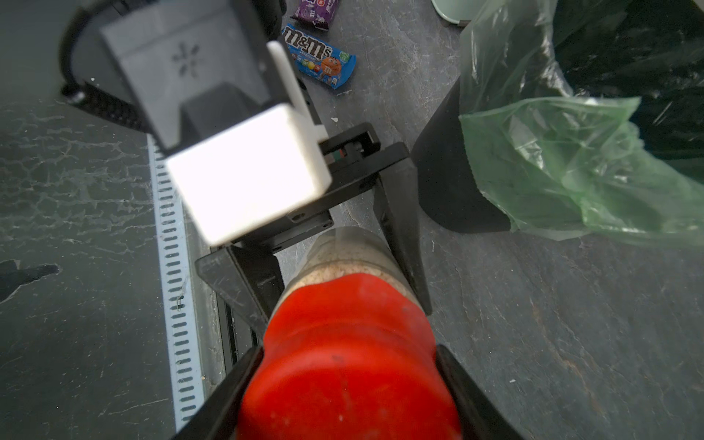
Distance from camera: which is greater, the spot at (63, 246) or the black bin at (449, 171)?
The spot at (63, 246).

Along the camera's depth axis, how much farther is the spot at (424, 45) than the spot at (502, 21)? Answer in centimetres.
~25.0 cm.

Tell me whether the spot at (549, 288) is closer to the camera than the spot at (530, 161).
No.

